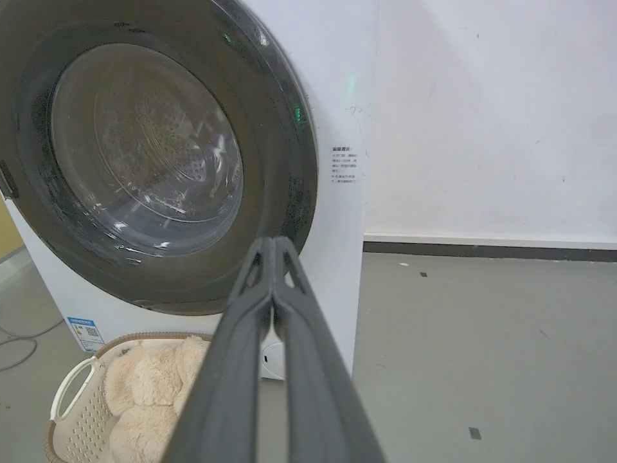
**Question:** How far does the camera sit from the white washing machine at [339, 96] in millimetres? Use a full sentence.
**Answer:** The camera is separated from the white washing machine at [339, 96] by 358 millimetres.

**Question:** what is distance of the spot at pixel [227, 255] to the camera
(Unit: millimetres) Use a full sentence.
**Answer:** Judging by eye, the spot at pixel [227, 255] is 457 millimetres from the camera.

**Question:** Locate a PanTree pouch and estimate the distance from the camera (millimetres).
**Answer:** I can't find the PanTree pouch in this picture.

